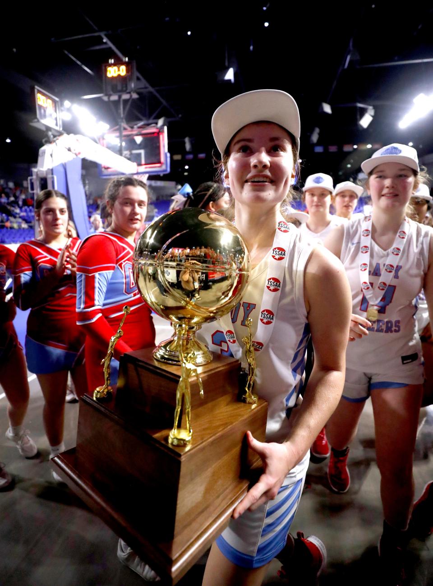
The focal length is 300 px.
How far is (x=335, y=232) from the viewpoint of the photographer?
6.84ft

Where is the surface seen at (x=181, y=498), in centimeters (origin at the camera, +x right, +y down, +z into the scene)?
(-7, 42, 62)

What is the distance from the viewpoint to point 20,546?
1774 millimetres

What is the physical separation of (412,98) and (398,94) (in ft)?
1.66

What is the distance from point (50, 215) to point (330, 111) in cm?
1162

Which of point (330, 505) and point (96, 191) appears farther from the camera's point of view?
point (96, 191)

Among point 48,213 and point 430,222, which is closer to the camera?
point 48,213

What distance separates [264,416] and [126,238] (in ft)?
4.72

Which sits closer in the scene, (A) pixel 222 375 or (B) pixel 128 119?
(A) pixel 222 375

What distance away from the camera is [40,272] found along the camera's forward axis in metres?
2.19

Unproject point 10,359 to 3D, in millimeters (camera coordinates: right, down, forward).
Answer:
(-1574, 507, 2303)

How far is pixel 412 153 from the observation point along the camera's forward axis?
1.77 metres

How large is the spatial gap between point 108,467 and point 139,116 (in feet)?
50.6

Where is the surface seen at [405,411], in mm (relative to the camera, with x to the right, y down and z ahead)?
(1029, 644, 1642)

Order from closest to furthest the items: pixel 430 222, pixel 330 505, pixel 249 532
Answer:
pixel 249 532 → pixel 330 505 → pixel 430 222

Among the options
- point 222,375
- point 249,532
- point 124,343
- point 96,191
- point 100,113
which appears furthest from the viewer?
point 96,191

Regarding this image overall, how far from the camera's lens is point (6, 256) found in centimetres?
242

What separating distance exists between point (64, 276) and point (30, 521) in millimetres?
1623

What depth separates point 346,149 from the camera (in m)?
15.9

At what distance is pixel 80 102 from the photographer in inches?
420

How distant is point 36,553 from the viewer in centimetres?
173

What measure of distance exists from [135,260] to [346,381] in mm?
1660

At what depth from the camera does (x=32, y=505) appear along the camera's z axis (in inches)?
80.9
